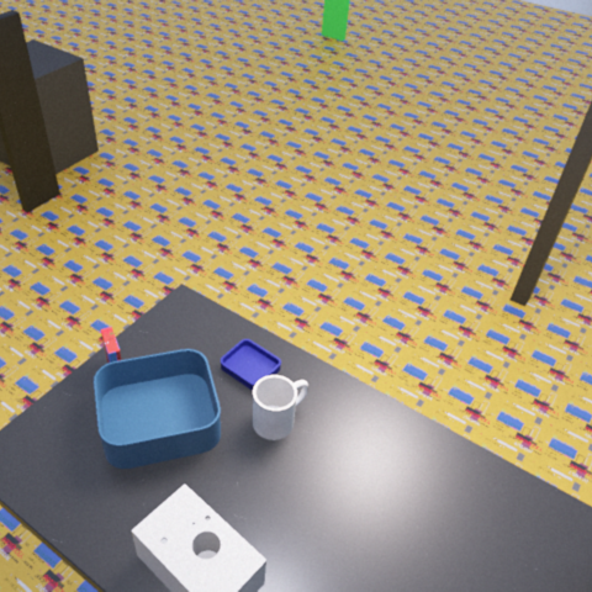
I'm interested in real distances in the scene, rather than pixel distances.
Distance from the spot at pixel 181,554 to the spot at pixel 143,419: 29 cm
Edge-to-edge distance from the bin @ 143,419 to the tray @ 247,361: 4 cm
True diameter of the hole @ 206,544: 4 cm
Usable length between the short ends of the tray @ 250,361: 9 cm
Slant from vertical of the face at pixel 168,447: 0 deg
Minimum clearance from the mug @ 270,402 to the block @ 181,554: 18 cm
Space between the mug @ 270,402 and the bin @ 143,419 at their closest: 6 cm
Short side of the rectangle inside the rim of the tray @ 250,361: 7 cm
